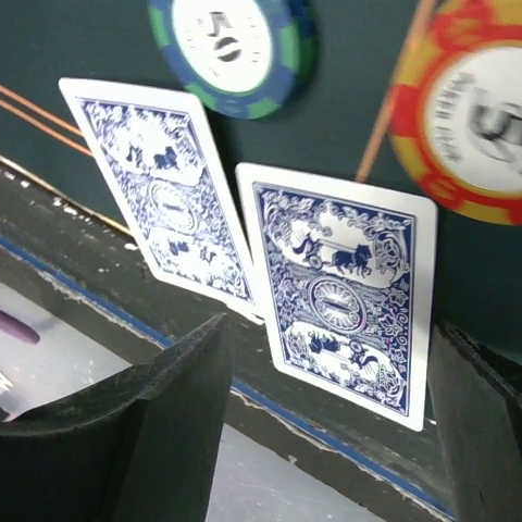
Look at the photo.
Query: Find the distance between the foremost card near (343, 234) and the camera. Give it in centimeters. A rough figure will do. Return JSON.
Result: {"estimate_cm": 14}
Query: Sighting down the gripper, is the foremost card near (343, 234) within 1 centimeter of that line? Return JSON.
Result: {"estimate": false}
